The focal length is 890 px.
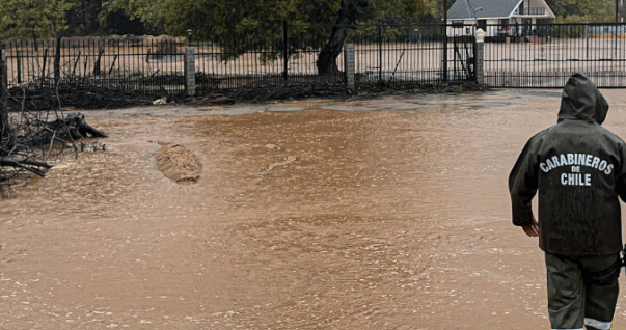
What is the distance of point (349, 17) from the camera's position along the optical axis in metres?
35.9

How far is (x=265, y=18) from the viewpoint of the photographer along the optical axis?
32554 millimetres

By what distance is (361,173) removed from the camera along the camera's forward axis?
14.0m

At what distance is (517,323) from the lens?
22.1 ft

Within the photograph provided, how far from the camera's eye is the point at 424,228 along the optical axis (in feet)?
33.0

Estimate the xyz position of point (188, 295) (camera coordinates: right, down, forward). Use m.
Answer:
(-1.08, 1.13, 7.81)

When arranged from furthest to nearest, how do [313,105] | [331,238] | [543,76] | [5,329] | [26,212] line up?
[543,76]
[313,105]
[26,212]
[331,238]
[5,329]

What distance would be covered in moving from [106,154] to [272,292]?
958cm

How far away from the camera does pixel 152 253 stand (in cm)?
930

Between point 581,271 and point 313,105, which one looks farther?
point 313,105

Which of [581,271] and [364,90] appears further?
[364,90]

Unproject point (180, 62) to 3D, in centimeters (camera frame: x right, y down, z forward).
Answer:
(-795, -614, 5364)

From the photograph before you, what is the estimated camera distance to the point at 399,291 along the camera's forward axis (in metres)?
7.71

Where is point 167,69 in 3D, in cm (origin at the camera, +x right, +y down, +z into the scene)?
(-802, -532, 4947)

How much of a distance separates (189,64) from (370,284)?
879 inches

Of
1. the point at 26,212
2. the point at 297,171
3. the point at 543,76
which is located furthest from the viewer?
the point at 543,76

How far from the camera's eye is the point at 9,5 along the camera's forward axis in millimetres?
61996

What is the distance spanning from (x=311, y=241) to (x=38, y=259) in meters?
2.79

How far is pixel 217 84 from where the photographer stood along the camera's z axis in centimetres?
3052

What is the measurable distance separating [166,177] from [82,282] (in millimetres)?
5852

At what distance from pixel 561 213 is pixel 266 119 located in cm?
1850

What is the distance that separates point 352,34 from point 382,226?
86.0 feet

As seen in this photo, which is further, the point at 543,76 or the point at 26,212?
the point at 543,76
